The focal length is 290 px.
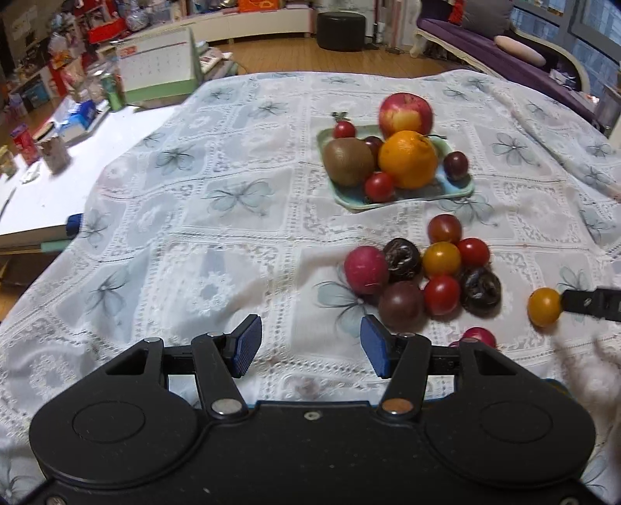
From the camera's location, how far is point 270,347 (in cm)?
20.7

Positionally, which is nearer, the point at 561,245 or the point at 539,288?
the point at 539,288

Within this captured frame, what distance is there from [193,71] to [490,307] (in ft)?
2.773

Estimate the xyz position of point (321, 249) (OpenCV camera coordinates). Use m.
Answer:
(0.007, -0.003, 0.263)

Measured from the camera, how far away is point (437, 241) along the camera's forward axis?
0.869 feet

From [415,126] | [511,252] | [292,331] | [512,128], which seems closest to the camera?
[292,331]

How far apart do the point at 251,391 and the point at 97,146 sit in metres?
0.821

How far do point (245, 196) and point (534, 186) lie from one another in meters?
0.401

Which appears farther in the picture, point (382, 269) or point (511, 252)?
point (511, 252)

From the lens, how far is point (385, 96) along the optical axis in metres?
0.487

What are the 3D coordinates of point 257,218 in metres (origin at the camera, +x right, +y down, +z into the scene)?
(-0.056, -0.035, 0.288)

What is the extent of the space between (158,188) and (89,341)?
9.86 inches

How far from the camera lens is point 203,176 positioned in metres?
0.365

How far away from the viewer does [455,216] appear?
0.296 meters

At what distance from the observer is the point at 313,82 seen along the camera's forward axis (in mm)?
527

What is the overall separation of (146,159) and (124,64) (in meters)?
0.526

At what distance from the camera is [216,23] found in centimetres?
189.3

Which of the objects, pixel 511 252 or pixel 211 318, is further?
pixel 511 252

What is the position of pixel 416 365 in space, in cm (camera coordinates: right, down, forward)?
(3.1, 3.4, 7.8)

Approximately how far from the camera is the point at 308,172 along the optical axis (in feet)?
1.103

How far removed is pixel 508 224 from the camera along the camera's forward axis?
0.290m

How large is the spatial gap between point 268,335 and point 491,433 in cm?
18.6

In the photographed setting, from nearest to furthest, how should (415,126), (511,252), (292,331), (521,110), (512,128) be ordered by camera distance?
1. (292,331)
2. (511,252)
3. (415,126)
4. (512,128)
5. (521,110)
